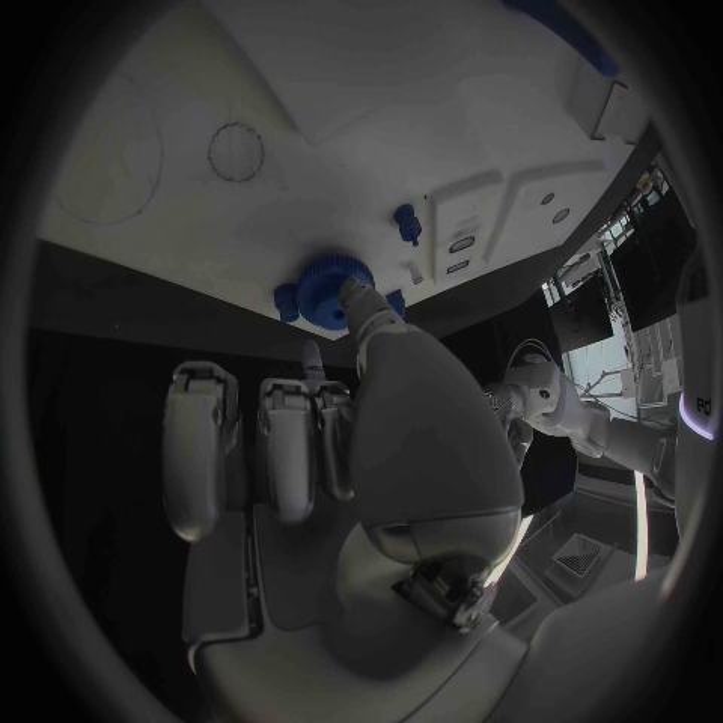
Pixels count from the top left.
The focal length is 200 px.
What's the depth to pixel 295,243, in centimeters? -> The depth is 11.4 cm.
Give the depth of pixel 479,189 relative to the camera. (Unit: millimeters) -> Estimated at 96 mm.
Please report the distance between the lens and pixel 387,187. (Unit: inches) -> Looks like 3.8 in.
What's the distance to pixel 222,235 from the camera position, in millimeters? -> Looks like 87 mm.
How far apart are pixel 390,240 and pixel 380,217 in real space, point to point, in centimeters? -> approx 2.6 cm
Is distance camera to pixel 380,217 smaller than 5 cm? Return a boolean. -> false
